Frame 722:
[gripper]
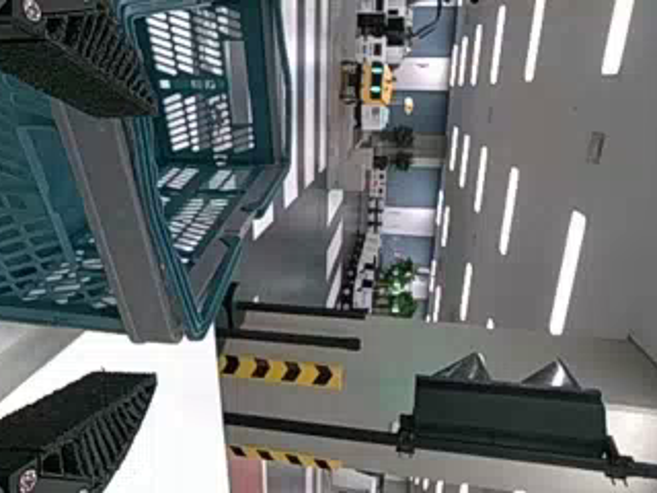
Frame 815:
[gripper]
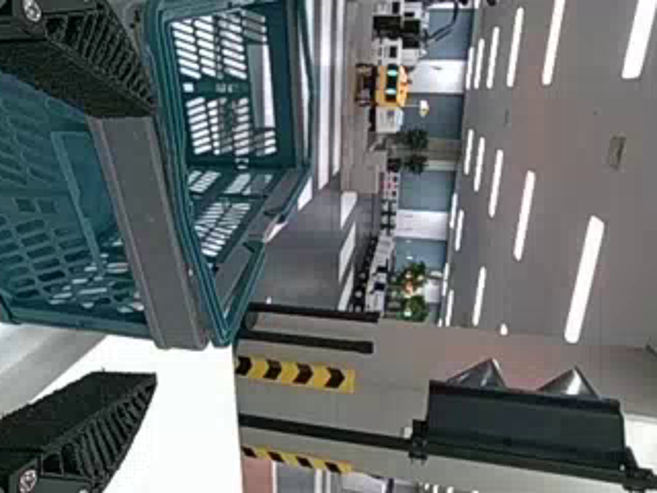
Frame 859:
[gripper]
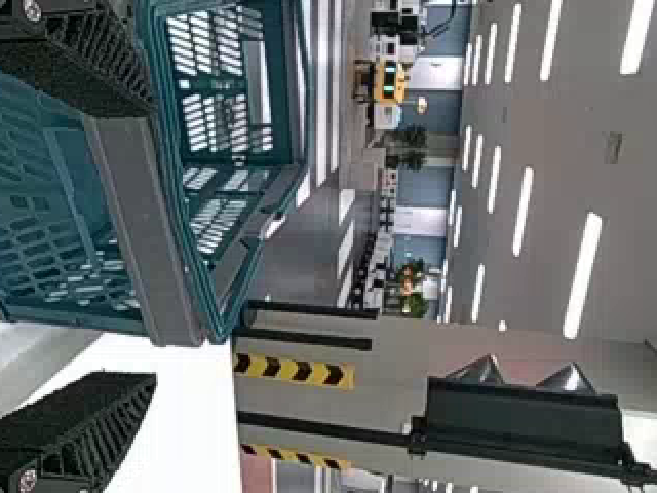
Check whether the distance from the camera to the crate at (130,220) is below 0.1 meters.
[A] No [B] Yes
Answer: [A]
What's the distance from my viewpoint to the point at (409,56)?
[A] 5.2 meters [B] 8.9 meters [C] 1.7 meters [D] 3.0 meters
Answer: [B]
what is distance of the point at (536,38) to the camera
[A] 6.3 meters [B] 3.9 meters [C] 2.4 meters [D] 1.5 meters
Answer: [A]
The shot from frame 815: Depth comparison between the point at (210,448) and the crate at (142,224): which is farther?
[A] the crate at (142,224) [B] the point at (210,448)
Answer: [B]
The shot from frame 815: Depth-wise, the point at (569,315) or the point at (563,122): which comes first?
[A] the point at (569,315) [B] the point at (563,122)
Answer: [A]
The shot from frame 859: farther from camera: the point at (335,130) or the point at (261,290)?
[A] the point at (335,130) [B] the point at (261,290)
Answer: [A]
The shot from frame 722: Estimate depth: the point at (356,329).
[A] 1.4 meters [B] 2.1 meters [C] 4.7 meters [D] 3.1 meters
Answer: [D]
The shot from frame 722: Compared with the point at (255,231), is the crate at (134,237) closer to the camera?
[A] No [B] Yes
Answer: [B]
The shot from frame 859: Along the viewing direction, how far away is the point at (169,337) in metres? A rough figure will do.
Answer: 0.3 meters
